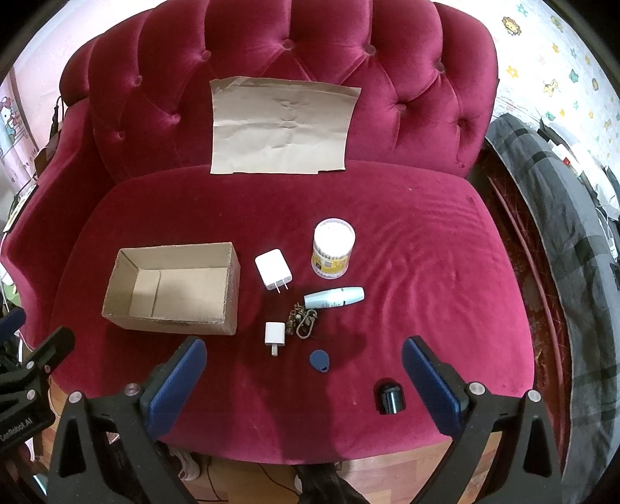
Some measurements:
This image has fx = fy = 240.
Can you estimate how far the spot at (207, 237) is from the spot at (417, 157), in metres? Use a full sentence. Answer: A straight line from the spot at (417, 157) to the spot at (207, 237) would be 0.521 m long.
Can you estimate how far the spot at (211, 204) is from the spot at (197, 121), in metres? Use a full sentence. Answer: A straight line from the spot at (197, 121) to the spot at (211, 204) would be 0.219 m long.
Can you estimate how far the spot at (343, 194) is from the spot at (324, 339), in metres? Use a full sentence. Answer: A straight line from the spot at (324, 339) to the spot at (343, 194) would be 0.281 m long.
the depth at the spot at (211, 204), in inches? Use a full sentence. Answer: From the lens, the spot at (211, 204) is about 17.2 in away.
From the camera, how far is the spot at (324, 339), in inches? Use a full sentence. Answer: The distance from the camera to the spot at (324, 339) is 12.8 in.
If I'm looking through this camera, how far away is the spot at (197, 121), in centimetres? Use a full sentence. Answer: The spot at (197, 121) appears at a camera distance of 42.8 cm.
